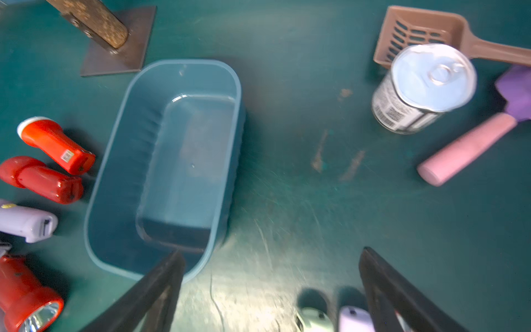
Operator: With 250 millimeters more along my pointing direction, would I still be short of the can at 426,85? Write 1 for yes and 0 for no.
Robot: 0
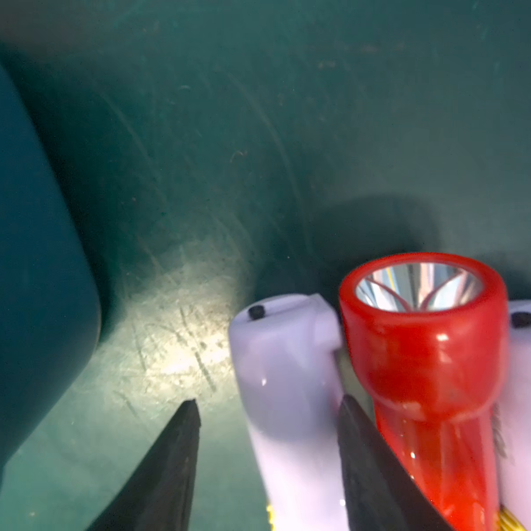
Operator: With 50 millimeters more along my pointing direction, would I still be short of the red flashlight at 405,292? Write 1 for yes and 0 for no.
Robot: 0
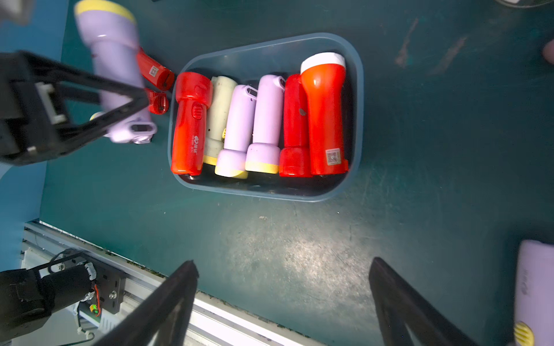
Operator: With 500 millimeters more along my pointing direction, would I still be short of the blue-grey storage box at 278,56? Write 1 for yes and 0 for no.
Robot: 0
